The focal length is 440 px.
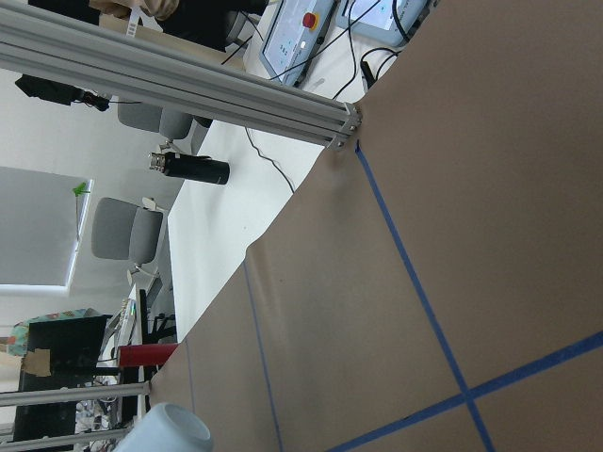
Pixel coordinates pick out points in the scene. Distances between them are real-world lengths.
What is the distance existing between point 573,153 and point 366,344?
1.078ft

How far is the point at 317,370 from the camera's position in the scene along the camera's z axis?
0.65 metres

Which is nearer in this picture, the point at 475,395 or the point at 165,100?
the point at 475,395

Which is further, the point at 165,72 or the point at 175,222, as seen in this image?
the point at 175,222

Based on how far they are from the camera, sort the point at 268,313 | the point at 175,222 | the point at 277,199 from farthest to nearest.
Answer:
the point at 175,222 > the point at 277,199 > the point at 268,313

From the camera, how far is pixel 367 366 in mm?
560

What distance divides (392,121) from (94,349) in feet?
6.83

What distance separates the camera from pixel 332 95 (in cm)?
87.7

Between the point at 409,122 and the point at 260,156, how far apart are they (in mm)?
642

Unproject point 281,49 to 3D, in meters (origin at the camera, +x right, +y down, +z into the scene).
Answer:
(-0.050, -0.412, 1.024)

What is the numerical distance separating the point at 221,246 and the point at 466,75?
954 millimetres

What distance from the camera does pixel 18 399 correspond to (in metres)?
1.22

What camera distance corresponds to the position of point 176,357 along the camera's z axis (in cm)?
123.7

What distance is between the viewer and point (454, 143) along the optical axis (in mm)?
477

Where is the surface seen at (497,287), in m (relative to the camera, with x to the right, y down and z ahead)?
(0.186, 0.061, 0.418)

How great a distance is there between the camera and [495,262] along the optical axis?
42.2 centimetres

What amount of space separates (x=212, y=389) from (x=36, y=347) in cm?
140.6

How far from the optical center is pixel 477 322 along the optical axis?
1.417 feet

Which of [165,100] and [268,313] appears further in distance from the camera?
[268,313]

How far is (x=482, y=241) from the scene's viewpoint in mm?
436

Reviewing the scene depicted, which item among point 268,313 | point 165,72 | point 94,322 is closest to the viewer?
point 165,72

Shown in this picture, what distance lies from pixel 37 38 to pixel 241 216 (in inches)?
31.76

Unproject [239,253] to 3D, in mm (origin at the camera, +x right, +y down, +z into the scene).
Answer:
(-172, 80, 1189)
